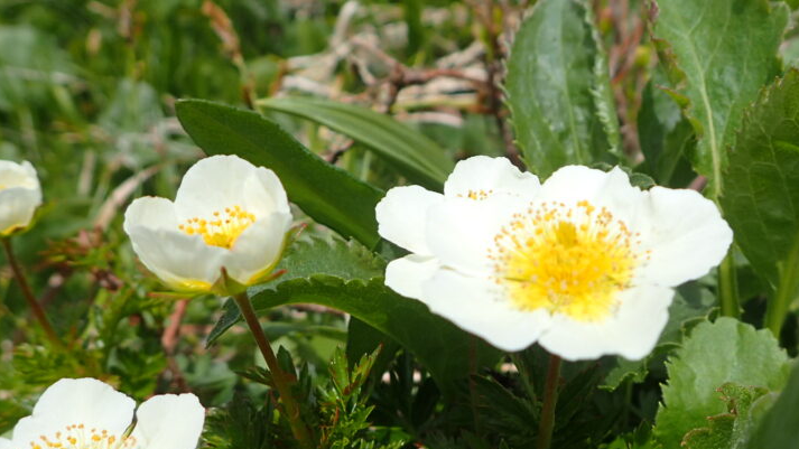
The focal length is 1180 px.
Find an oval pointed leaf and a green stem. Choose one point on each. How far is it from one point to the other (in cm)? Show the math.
Oval pointed leaf: pixel (287, 165), depth ≈ 9.2 cm
Green stem: pixel (276, 375), depth ≈ 8.3 cm
Difference across the image ≈ 1.6 cm
Depth difference = 9.2 − 8.3 = 0.9 cm
Total distance = √(difference across the image² + depth difference²) = √(1.6² + 0.9²) = 1.8 cm
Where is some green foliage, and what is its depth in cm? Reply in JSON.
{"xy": [713, 48], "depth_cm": 10.6}
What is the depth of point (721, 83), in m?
0.105
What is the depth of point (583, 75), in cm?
10.8
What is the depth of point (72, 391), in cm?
8.6
